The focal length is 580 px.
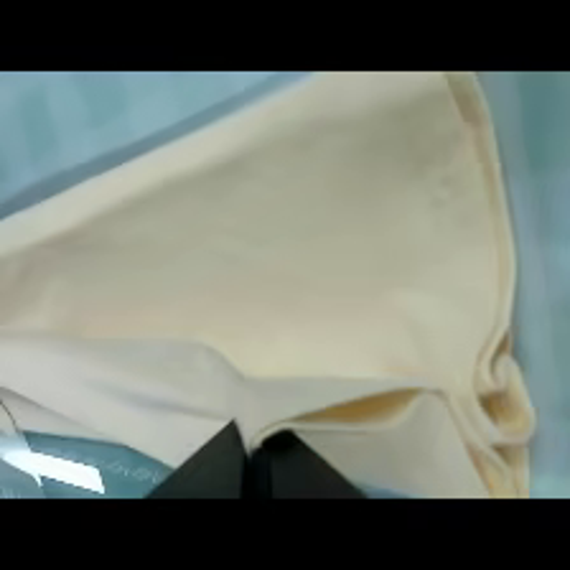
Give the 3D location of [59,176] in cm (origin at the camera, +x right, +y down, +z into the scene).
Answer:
(-12.2, -9.1, 38.1)

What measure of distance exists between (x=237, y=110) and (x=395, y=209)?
8.9cm

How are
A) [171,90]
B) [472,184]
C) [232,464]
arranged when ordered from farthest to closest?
1. [171,90]
2. [472,184]
3. [232,464]

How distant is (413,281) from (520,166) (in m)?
0.06

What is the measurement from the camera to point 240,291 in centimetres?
28.1

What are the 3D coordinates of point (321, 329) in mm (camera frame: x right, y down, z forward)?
(33, 6, 260)

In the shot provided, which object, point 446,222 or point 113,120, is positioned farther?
point 113,120

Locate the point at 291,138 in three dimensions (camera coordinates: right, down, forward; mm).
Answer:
(19, -75, 247)

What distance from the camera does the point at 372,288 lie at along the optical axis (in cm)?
24.4

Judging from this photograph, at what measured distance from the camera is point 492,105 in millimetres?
196

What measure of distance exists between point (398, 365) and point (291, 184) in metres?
0.09

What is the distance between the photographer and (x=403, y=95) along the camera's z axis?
0.702 feet

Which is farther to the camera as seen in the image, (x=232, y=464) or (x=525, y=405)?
(x=525, y=405)

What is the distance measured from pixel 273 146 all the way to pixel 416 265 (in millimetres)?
80

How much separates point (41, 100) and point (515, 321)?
317 mm

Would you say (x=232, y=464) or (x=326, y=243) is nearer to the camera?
(x=232, y=464)

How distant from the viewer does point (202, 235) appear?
0.934ft

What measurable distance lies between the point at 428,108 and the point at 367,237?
0.179 ft

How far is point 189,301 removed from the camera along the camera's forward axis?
0.30m

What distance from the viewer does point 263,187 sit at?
0.857 feet

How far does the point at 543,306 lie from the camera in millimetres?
202

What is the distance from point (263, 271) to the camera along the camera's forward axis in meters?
0.27

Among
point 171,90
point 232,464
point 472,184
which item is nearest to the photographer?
point 232,464
